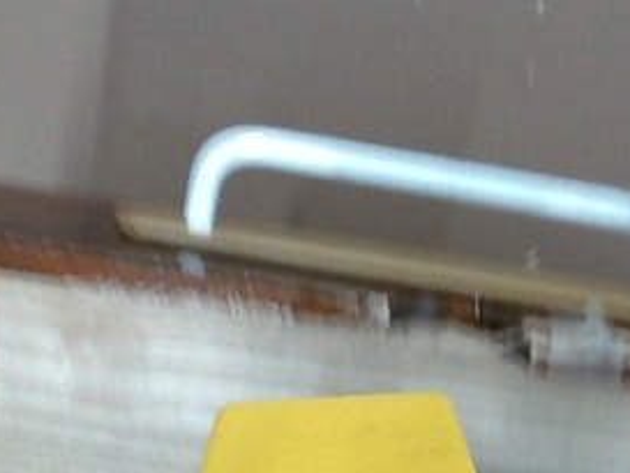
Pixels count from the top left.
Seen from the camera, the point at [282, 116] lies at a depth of 40.8 centimeters.
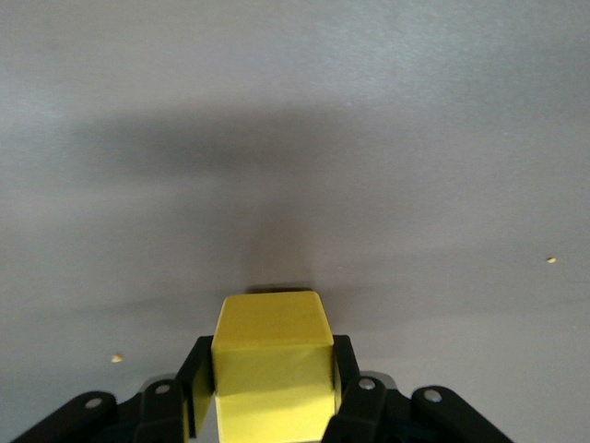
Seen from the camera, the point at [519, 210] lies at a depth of 17.6 centimeters.
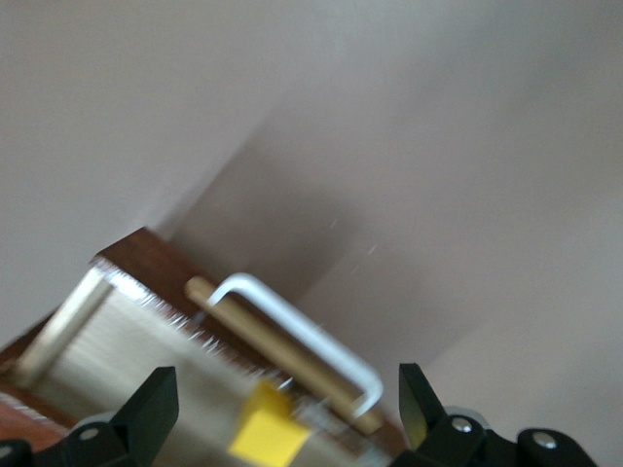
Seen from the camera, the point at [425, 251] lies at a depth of 43.7 centimeters.
